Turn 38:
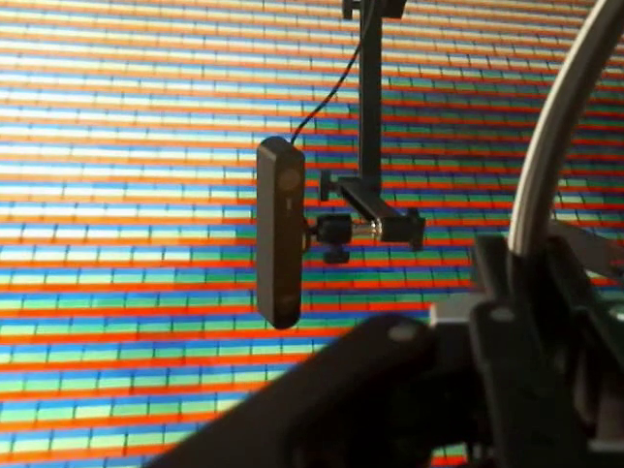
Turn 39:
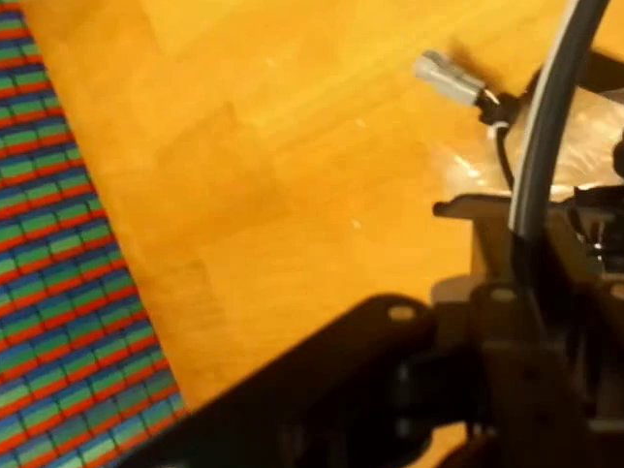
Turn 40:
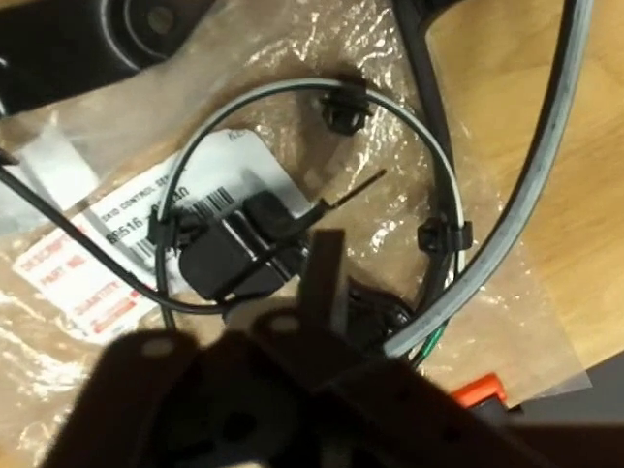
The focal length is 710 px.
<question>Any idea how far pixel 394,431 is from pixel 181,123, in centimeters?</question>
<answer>19.9 cm</answer>
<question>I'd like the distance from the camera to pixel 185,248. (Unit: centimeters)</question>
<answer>28.2 cm</answer>
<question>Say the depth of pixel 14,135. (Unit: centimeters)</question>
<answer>25.9 cm</answer>
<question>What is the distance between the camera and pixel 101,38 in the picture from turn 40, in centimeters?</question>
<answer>23.4 cm</answer>
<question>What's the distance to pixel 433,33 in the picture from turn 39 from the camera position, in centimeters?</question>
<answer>39.5 cm</answer>
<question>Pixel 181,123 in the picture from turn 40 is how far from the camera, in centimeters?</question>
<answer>26.5 cm</answer>
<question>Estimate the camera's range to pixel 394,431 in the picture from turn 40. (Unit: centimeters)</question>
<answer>8.5 cm</answer>
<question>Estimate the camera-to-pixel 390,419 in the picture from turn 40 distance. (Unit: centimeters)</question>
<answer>8.7 cm</answer>
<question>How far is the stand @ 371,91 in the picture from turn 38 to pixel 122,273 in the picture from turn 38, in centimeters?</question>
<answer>41.2 cm</answer>
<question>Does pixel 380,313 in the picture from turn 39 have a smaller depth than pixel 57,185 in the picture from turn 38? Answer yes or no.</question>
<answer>yes</answer>
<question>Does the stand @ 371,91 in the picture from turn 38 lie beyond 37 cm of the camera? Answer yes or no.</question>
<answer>yes</answer>
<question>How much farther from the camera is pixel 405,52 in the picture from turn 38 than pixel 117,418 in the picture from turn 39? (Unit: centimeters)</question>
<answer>31.0 cm</answer>
